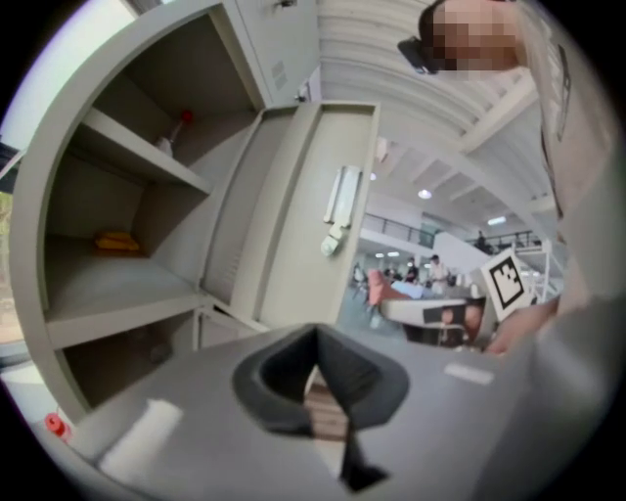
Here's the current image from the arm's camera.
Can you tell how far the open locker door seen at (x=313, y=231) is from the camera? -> 7.6 in
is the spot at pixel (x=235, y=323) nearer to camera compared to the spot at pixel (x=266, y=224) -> no
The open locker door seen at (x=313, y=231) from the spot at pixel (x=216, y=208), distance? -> 7.6 in
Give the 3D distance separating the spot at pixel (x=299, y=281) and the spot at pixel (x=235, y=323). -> 6.8 in
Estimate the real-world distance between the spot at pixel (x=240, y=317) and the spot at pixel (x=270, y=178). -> 8.7 in
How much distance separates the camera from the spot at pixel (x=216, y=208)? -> 9.3 in
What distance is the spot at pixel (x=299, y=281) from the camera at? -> 7.4 in
